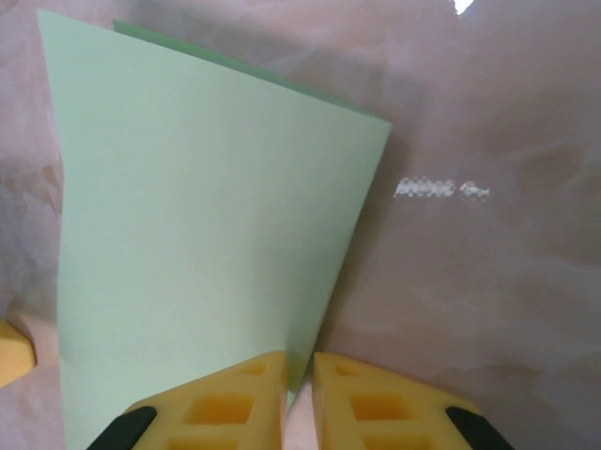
- the sheet at <188, 215> distance to camera: 10.6 cm
- camera proximity pixel <215, 367> vs pixel <73, 331>: pixel <215, 367>
- pixel <34, 431> depth from viewpoint: 19.3 cm
- pixel <486, 67> z distance from camera: 6.6 cm
